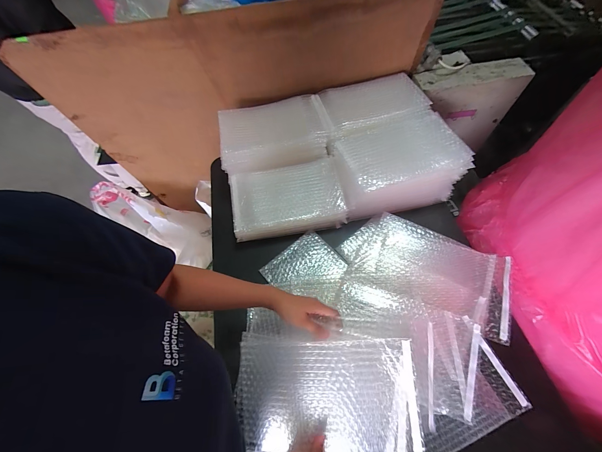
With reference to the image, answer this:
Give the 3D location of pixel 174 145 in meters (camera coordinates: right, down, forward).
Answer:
(-0.478, -0.305, 0.959)

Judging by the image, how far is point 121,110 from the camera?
78.0 centimetres

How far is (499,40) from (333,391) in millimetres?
1270

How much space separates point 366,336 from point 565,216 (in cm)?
40.6

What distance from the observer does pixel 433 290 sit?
58.2 centimetres

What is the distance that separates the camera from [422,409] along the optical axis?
483 millimetres

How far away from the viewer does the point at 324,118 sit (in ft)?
2.369

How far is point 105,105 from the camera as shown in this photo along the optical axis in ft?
2.463

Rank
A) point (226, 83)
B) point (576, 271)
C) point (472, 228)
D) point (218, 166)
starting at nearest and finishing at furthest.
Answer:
point (576, 271) < point (472, 228) < point (226, 83) < point (218, 166)

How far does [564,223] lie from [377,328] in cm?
37.9

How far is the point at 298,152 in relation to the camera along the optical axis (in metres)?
0.719

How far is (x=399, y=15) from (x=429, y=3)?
7.6cm

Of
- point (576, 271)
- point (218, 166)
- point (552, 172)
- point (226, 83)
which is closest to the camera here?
point (576, 271)

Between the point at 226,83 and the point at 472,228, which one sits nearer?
the point at 472,228

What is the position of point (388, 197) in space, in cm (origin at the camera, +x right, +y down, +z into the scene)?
(23.4, -7.5, 67.8)

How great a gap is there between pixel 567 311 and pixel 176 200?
1.422 meters

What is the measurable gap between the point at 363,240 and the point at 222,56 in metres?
0.629

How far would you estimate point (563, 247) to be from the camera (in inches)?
18.13

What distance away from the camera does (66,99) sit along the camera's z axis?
2.326 ft

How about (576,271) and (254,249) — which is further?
(254,249)

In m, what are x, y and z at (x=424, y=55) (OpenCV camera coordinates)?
(0.396, -0.546, 0.816)

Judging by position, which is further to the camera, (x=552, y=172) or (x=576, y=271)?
(x=552, y=172)

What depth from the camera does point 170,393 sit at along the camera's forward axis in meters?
0.206
